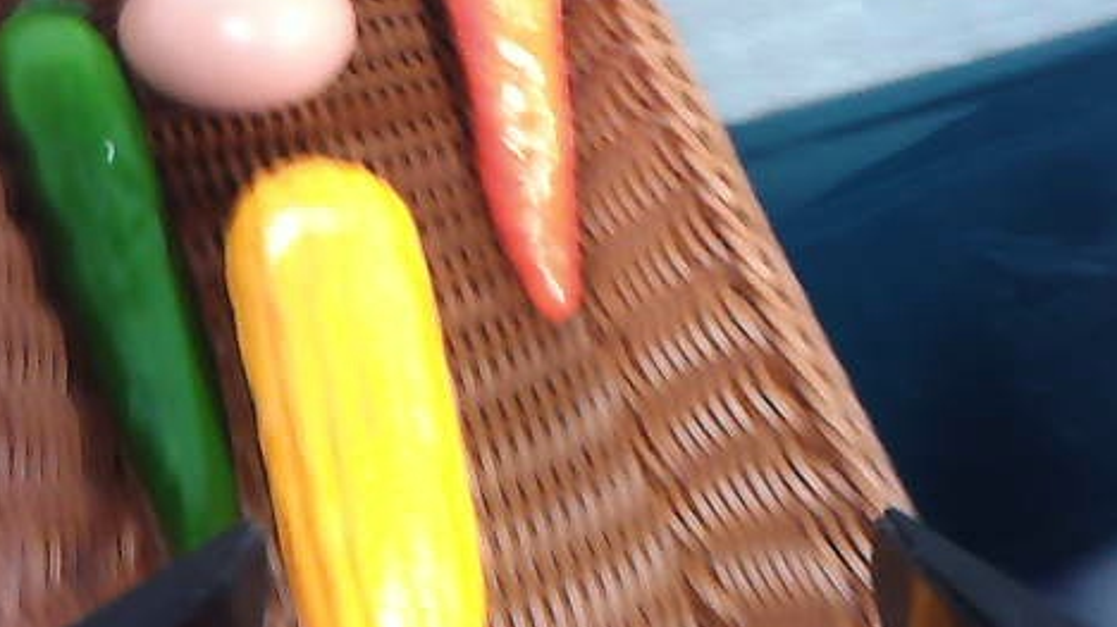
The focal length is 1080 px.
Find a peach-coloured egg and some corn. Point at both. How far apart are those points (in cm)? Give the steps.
Peach-coloured egg: pixel (239, 25), depth ~ 27.9 cm
Corn: pixel (359, 439), depth ~ 24.0 cm
Difference in the image plane ~ 10.8 cm
Depth difference = 27.9 - 24.0 = 3.9 cm
Straight-line distance = sqrt(difference in the image plane**2 + depth difference**2) = sqrt(10.8**2 + 3.9**2) = 11.5 cm
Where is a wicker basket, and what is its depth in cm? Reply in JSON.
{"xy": [724, 430], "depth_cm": 28.3}
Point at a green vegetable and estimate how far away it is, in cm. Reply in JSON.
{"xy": [115, 272], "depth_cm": 25.9}
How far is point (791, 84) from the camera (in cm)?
37.7
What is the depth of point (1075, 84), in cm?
40.6
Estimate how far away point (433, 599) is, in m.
0.234
